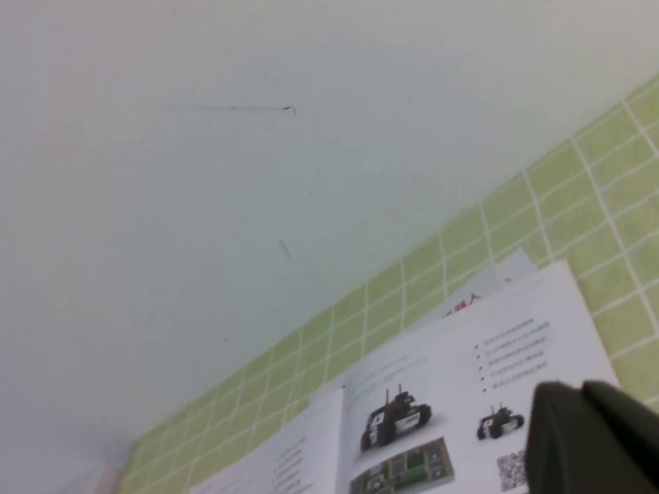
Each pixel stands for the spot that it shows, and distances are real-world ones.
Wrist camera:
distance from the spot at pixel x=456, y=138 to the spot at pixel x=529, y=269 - 15.8 centimetres.
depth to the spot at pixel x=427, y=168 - 60.3 centimetres.
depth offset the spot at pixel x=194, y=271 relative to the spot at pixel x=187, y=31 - 14.5 centimetres.
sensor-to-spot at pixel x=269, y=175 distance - 62.1 centimetres.
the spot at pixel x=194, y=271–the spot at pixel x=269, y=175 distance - 14.6 centimetres.
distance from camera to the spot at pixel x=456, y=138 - 57.5 centimetres.
